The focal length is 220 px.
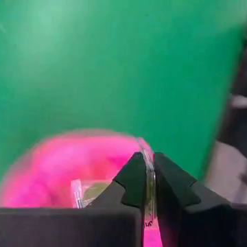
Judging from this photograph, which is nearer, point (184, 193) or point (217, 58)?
point (184, 193)

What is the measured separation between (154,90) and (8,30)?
0.621 ft

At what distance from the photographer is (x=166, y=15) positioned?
30.8cm

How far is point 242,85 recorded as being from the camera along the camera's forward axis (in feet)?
1.304

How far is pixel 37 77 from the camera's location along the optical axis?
0.246 metres

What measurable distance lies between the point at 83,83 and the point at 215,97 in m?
0.227

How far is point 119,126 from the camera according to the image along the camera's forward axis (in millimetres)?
299

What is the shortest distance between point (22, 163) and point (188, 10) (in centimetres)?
30.5

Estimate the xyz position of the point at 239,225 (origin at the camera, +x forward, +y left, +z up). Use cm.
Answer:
(3.5, -1.9, -1.6)

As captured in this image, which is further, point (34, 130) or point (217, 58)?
point (217, 58)

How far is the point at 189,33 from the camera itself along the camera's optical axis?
0.331 m

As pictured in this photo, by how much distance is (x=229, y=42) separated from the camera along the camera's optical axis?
14.54 inches

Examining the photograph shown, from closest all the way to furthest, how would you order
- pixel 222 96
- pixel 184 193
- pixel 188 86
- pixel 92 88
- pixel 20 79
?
pixel 184 193 < pixel 20 79 < pixel 92 88 < pixel 188 86 < pixel 222 96

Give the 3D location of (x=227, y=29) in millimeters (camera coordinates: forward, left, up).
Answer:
(365, -173, 157)

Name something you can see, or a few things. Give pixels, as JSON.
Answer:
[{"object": "clear wrapper", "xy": [148, 160]}]

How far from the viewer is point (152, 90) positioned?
31.5 cm

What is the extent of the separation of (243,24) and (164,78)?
195 millimetres

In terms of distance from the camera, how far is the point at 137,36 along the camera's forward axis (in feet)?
0.962
